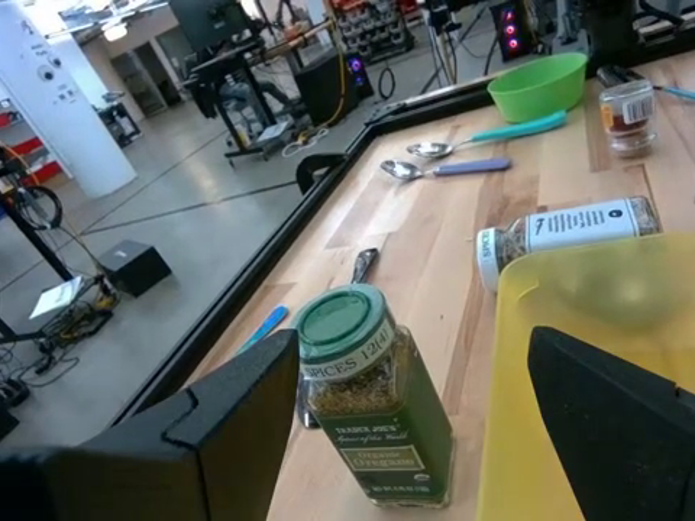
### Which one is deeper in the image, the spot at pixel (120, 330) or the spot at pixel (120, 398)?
spot at pixel (120, 330)

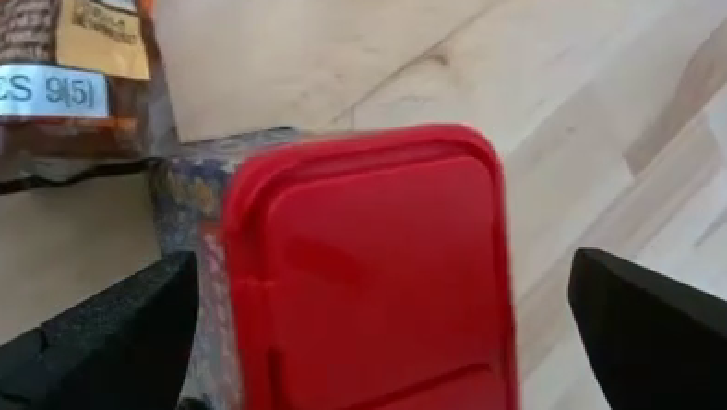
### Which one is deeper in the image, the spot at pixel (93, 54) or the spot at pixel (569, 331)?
spot at pixel (569, 331)

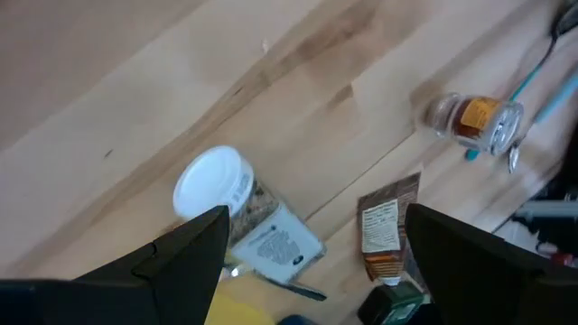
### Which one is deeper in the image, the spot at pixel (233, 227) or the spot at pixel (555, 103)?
spot at pixel (555, 103)

